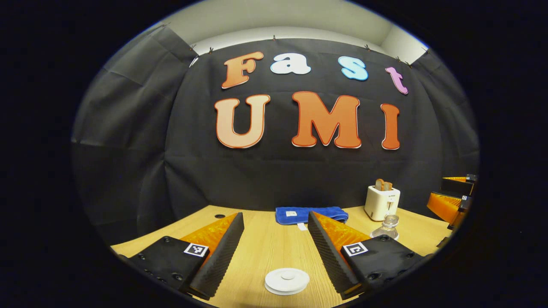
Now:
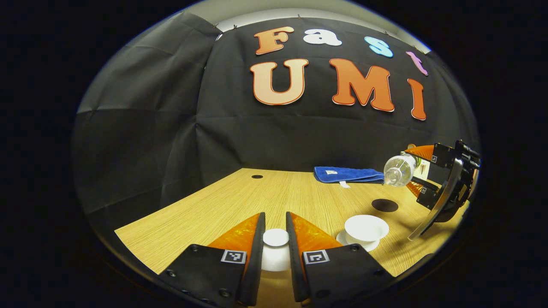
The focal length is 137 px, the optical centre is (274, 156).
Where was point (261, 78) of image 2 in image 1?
[223, 117]
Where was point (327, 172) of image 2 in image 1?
[287, 213]
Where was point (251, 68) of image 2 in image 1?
[216, 105]
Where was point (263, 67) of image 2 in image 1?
[226, 104]
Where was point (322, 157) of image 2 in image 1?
[286, 198]
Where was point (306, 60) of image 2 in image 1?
[268, 97]
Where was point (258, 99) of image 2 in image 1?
[220, 140]
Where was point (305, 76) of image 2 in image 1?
[265, 116]
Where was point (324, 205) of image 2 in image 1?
[272, 250]
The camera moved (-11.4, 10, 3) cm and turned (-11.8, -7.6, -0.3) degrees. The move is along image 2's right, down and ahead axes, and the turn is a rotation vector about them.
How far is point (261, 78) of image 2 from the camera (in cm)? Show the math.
In image 1: (223, 117)
Lens distortion: too large to triangulate
Depth ≈ 64.5 cm
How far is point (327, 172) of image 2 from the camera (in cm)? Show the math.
In image 1: (287, 213)
Lens distortion: too large to triangulate
Depth ≈ 65.0 cm
